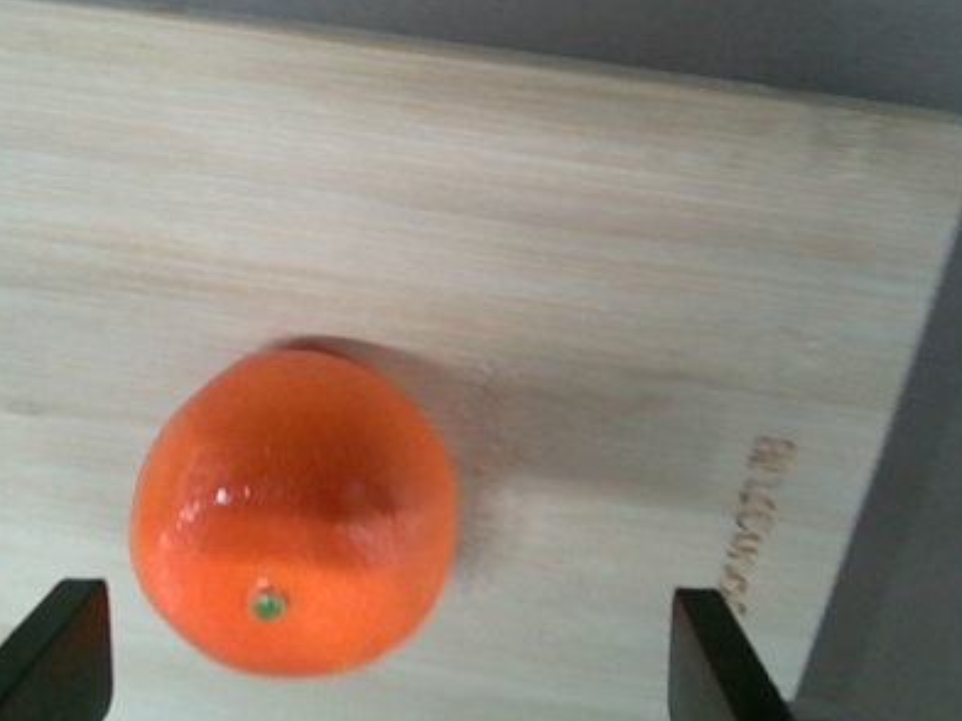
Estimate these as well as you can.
Would the part of the wooden cutting board @ 649,288 be in the half of this photo touching the neighbouring image if the neighbour went on the right?
yes
Suppose two copies of the wooden cutting board @ 649,288 slid sideways at the same speed in opposite directions. Which way, left or right, is the one that exits the photo first going?
right
